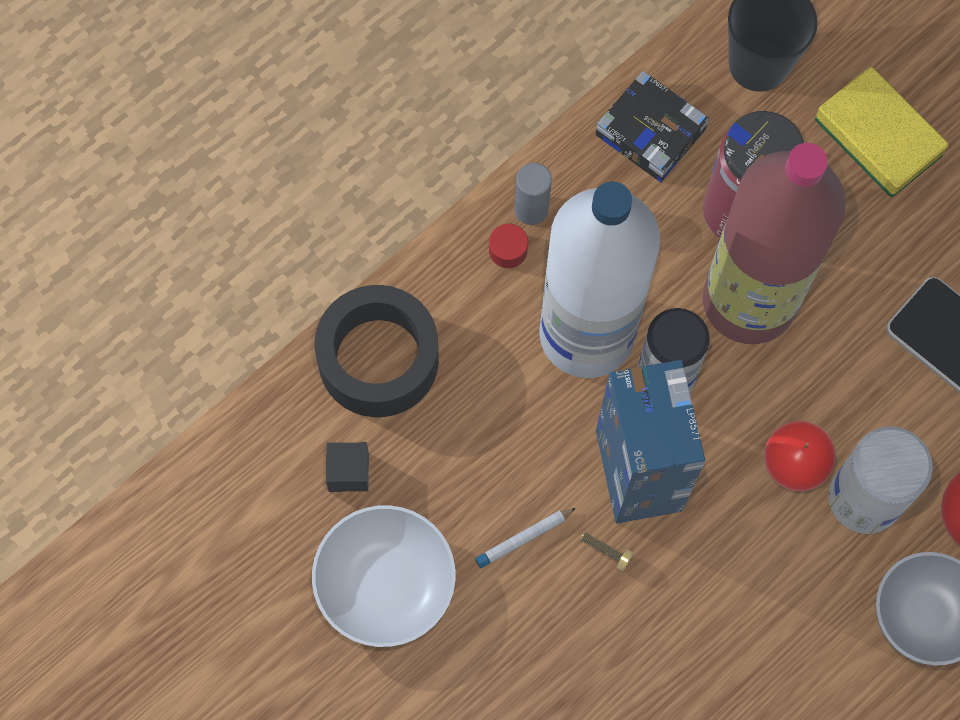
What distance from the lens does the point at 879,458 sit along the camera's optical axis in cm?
158.8

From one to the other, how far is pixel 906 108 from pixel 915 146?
3.9 centimetres

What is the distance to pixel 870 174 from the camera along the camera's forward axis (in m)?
1.79

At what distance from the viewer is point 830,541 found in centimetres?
169.0

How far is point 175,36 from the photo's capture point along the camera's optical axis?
105.46 inches

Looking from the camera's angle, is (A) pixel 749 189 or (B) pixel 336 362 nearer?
(A) pixel 749 189

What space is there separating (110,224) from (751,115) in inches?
46.80

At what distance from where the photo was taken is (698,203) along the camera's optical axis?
1.79 metres

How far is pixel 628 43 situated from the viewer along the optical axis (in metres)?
2.68

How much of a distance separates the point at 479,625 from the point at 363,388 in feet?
0.76

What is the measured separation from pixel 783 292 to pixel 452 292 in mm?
317

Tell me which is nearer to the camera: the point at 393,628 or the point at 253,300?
the point at 393,628

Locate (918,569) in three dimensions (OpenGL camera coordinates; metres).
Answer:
(0.384, -0.183, -1.669)

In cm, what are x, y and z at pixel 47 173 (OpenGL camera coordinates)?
(-59.2, 25.5, -261.2)

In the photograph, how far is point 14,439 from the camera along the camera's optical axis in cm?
249.4

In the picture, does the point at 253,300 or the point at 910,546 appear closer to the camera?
the point at 910,546

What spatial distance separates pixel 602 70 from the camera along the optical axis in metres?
2.67

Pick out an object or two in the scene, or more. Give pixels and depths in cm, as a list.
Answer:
- bowl [383, 576]: 167.3 cm
